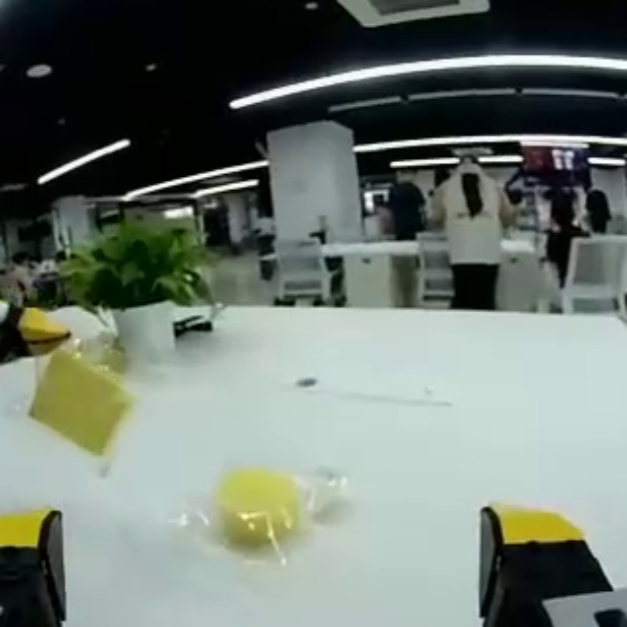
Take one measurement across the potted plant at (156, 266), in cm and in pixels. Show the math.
Physical size ≈ 25.6 cm
Opposite edges: (111, 311), (190, 234)
Size in the image = √((190 - 111)² + (311 - 234)²) = 110 px
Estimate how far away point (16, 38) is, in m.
2.183
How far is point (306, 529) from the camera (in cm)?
35.7
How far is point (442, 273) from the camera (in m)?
2.894
